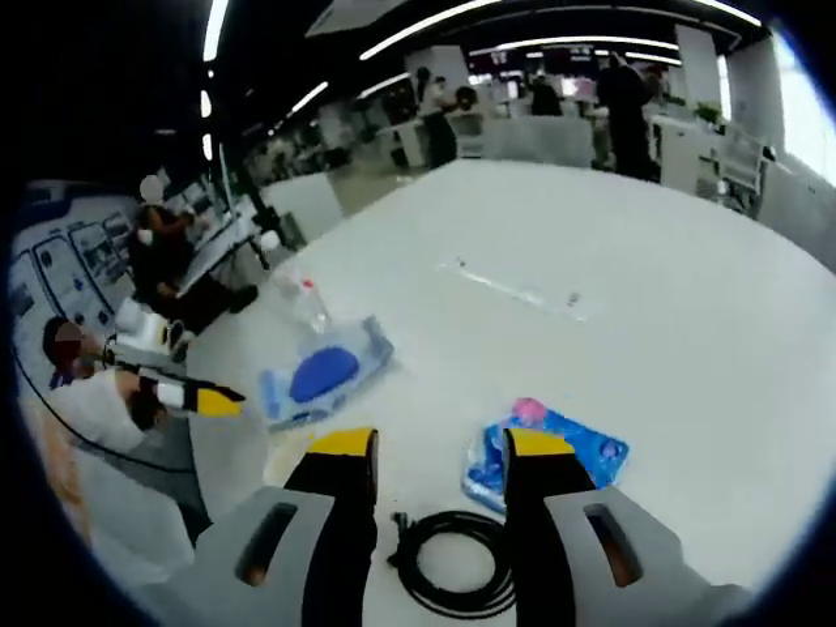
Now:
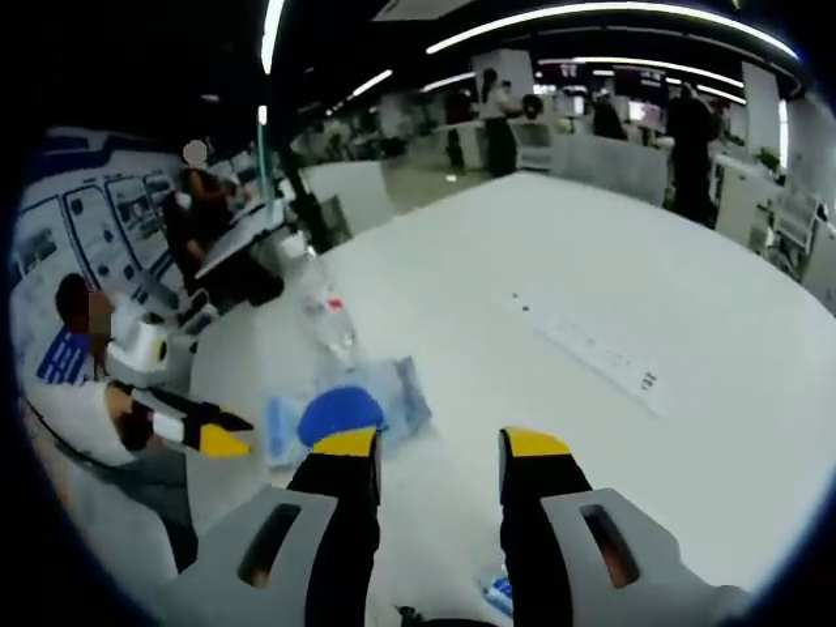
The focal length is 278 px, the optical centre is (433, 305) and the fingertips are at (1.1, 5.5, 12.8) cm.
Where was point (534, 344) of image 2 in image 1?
[481, 294]
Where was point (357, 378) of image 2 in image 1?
[333, 340]
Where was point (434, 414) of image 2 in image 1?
[396, 349]
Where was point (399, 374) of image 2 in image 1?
[365, 328]
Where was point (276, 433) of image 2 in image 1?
[271, 399]
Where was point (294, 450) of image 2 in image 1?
[289, 409]
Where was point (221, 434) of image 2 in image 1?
[216, 397]
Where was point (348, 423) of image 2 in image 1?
[330, 378]
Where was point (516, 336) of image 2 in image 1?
[464, 290]
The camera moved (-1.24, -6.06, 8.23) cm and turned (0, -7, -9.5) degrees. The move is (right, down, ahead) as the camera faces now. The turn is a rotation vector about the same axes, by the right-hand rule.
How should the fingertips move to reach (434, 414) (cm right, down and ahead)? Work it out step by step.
Same point in image 1: (396, 349)
Lens distortion: too large to triangulate
Estimated depth ≈ 28.1 cm
Right of the camera ≈ 0.0 cm
Down from the camera ≈ 11.7 cm
Offset = (right, down, depth) - fingertips = (0.0, 11.7, 28.1) - (1.1, 5.5, 12.8) = (-1.1, 6.2, 15.3) cm
Between the fingers? no
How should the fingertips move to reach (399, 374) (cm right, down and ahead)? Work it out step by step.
Same point in image 1: (365, 328)
Lens distortion: small
Without the rotation = (365, 328) rotated by (0, 7, 9.5) degrees = (397, 319)
Disparity in y = 319 - 374 = -55 px
Pixels from centre = 319 - 305 = 14 px
Depth = (focal length × move down - pixels from centre × move ahead) / disparity = (278 × (-6.06) - 14 × 8.23) / (-55) = (-1684.68 - 115.22) / (-55) = -1799.9 / (-55) = 32.7 cm
Right of the camera ≈ -4.2 cm
Down from the camera ≈ 8.3 cm
Offset = (right, down, depth) - fingertips = (-4.2, 8.3, 32.7) - (1.1, 5.5, 12.8) = (-5.3, 2.8, 19.9) cm
Between the fingers? no
